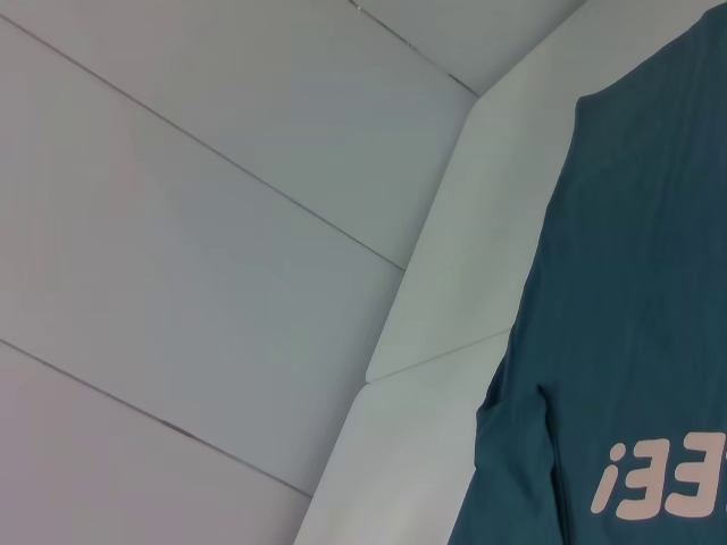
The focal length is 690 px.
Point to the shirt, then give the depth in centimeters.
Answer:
(636, 342), 51.8 centimeters

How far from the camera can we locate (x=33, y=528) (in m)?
0.84

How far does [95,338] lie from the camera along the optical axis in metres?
0.92

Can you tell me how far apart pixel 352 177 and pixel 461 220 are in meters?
0.22

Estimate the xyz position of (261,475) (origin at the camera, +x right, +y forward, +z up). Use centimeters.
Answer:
(-15.1, 96.2, -27.8)

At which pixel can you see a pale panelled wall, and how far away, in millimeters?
(206, 227), 1016 millimeters

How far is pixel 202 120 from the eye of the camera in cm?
105.1

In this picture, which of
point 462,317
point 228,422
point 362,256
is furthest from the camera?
point 362,256

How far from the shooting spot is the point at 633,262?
57.2 cm

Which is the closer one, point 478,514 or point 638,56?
point 478,514

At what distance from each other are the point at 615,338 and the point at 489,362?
7.25 inches

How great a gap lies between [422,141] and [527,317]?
605 mm

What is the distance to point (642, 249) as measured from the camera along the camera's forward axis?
22.47 inches

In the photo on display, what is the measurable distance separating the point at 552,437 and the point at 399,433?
291 mm

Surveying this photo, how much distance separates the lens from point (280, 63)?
3.685 feet

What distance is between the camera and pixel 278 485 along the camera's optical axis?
968 mm

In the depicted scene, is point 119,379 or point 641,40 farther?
point 119,379

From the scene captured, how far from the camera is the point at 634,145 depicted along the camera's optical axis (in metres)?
0.67

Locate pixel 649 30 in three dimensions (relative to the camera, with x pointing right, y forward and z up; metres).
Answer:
(0.318, 0.793, 0.281)
